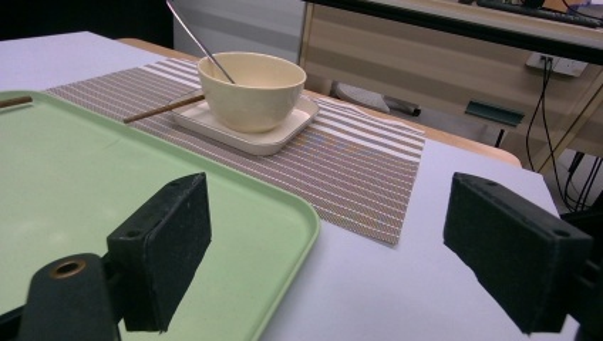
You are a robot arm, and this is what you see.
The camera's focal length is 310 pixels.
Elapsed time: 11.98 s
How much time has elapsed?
11.98 s
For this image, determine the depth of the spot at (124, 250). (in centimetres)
6.3cm.
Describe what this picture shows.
A robot gripper's two black fingers are over a white table with a green tray, and behind it a cream bowl with a thin utensil in it sits on a small tray on a striped placemat.
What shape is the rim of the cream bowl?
The rim of the bowl is round.
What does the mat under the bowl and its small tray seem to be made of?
Woven fabric or woven plastic
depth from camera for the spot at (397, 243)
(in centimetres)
25.0cm.
